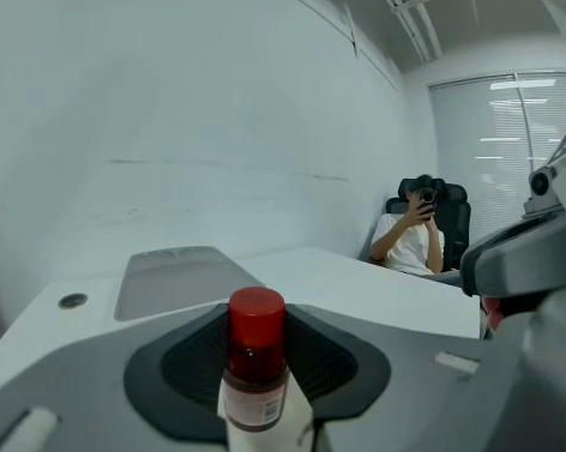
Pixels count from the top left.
Camera-wise, the spot at pixel [387, 203] or the spot at pixel [250, 88], which is closer? Closer: the spot at pixel [250, 88]
Q: distance between the spot at pixel [287, 285] and the spot at pixel [250, 88]? Report lengths in inches. That's roughly 26.1 in.
the spot at pixel [197, 235] or the spot at pixel [287, 285] nearer to camera That's the spot at pixel [287, 285].
Could you work out the distance between the spot at pixel [347, 208] and the spot at pixel [193, 79]? Report lengths in inches. The distance is about 36.2 in.
Distance from the spot at pixel [326, 90] to the spot at pixel [197, 235]? Report lengths in inches. That's roughly 37.1 in.
depth from camera for the spot at pixel [326, 90]
Report lengths in inches. 31.9 in, roughly.
What's the z-distance of the spot at pixel [193, 79] from the camera? Report lengths in inches. Around 16.5 in.
